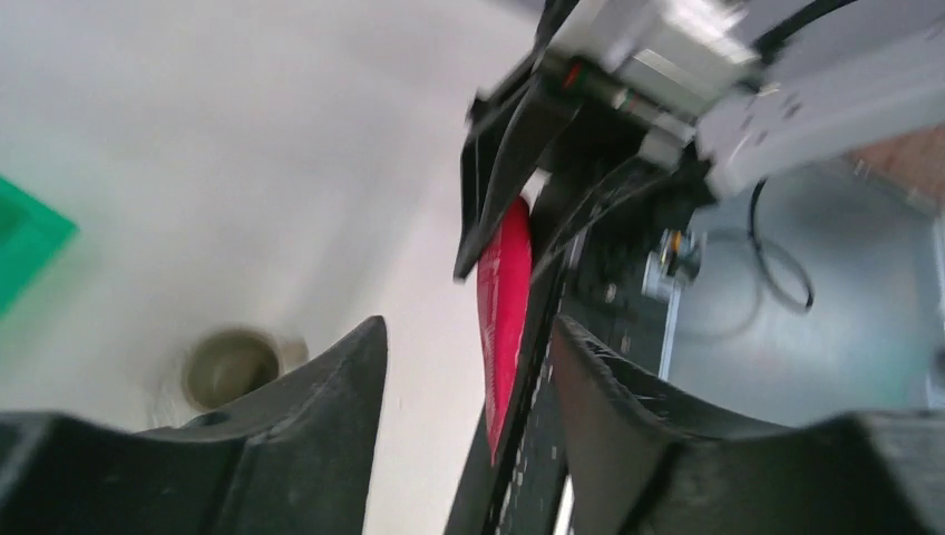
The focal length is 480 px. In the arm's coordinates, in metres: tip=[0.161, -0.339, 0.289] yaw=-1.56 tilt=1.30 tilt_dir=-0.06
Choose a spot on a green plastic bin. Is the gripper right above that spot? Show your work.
Green plastic bin: pixel (22, 239)
Spot straight below the gripper: (388, 422)
Gap right in the image ≈ -0.272 m
Gap up in the image ≈ 0.116 m
Image right, in the arm's axes = (cos(yaw), sin(yaw)) = (cos(-1.56), sin(-1.56)) = (0.011, -1.000)
Image up, in the arm's axes = (-sin(yaw), cos(yaw)) = (1.000, 0.011)
Move = gap right × image right + gap up × image up = -0.272 × (0.011, -1.000) + 0.116 × (1.000, 0.011) = (0.113, 0.273) m
Target = tip + move = (0.161, -0.339) + (0.113, 0.273) = (0.274, -0.066) m
Distance to move = √(0.113² + 0.273²) = 0.295 m
Lined up (within 0.02 m)? 0.295 ≥ 0.02, so no
